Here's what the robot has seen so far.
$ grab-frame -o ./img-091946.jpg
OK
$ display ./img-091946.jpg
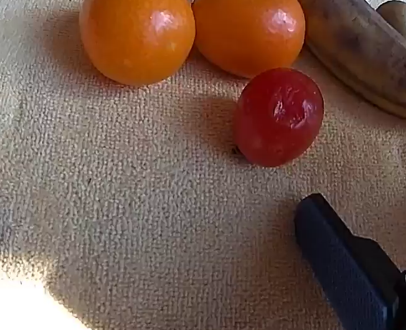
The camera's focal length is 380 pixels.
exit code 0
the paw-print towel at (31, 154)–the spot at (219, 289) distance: 7.2 centimetres.
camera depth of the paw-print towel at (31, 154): 11.5 centimetres.
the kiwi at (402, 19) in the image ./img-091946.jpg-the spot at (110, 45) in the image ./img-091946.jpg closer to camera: The spot at (110, 45) in the image ./img-091946.jpg.
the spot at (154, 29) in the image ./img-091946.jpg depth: 10.8 centimetres.
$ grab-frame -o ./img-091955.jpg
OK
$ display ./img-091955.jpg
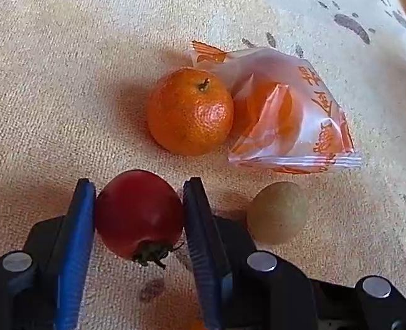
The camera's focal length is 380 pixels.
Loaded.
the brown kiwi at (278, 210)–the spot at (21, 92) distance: 12.6 centimetres.
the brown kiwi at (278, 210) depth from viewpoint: 16.0 centimetres.
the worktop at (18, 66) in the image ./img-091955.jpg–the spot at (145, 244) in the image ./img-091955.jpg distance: 11.3 centimetres.
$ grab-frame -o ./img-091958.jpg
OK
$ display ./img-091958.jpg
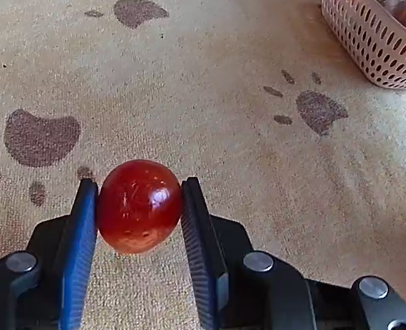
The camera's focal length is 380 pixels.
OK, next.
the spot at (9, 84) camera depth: 20.8 centimetres.
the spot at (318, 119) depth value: 26.6 centimetres.
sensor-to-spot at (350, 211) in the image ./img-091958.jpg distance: 22.5 centimetres.
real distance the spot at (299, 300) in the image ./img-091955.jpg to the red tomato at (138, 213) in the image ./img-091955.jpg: 5.9 centimetres.
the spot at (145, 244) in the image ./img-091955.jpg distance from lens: 11.5 centimetres.
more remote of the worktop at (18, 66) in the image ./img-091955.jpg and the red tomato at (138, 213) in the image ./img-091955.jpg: The worktop.
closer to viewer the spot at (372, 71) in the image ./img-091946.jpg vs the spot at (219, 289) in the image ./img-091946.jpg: The spot at (219, 289) in the image ./img-091946.jpg.
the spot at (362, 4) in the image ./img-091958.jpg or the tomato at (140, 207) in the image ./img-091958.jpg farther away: The spot at (362, 4) in the image ./img-091958.jpg.
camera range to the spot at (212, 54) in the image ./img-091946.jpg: 12.8 centimetres.
